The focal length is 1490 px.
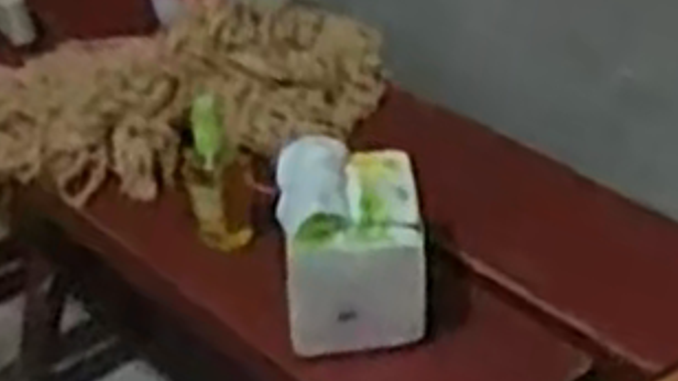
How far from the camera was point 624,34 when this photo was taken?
1.373 meters

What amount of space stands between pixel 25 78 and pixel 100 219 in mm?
185

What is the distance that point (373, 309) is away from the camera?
0.999 metres

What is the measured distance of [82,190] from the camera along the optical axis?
1.228 meters

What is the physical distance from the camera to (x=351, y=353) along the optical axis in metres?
1.022

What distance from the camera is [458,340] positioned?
3.383 ft

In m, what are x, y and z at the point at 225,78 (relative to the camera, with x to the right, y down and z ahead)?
(-0.094, -0.094, 1.277)

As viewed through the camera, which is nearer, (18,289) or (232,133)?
(232,133)

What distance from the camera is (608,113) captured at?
1.421 meters

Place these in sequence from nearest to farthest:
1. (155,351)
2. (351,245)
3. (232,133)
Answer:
(351,245) < (232,133) < (155,351)

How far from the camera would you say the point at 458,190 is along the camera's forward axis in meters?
1.190

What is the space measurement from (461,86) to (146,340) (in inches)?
18.37

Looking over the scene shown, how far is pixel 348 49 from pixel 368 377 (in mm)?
418

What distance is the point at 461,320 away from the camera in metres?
1.044

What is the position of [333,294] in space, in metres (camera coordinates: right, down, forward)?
(-0.003, 0.068, 0.985)

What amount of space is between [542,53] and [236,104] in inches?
15.00

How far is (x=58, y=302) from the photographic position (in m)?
1.734

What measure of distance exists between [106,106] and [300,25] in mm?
195

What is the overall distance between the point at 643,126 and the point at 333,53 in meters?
0.298

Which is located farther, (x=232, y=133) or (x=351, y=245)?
(x=232, y=133)

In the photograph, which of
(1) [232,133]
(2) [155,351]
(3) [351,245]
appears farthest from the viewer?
(2) [155,351]

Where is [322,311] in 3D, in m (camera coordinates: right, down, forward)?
(-0.011, 0.080, 0.989)
